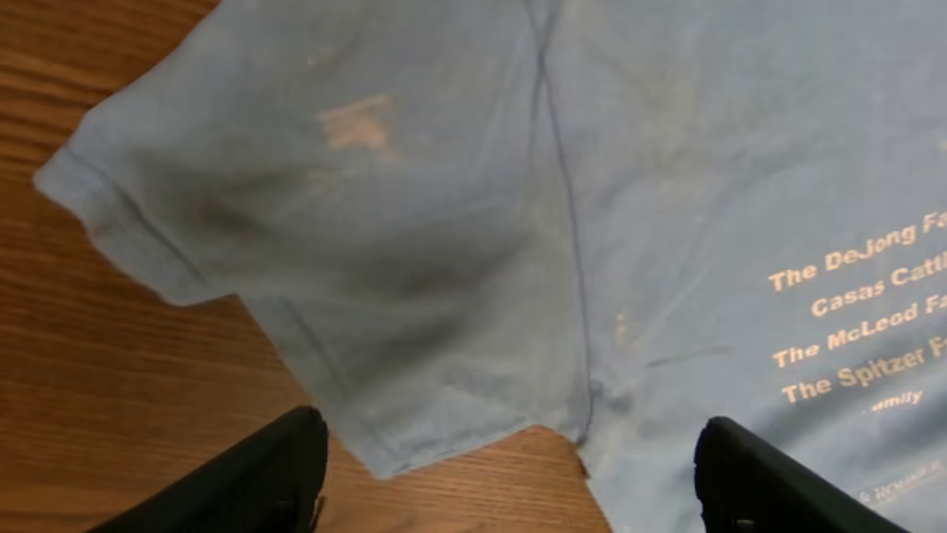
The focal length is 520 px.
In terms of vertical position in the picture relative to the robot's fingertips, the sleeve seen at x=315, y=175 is further up.
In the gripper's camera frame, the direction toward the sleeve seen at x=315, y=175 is up.
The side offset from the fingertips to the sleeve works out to 7.0 centimeters left.
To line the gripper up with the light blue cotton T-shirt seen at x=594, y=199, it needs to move 3.1 centimeters right.
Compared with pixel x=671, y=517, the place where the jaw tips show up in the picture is higher.
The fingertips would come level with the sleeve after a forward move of 10.6 centimeters.
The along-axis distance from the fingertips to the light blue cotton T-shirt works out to 12.0 centimeters.
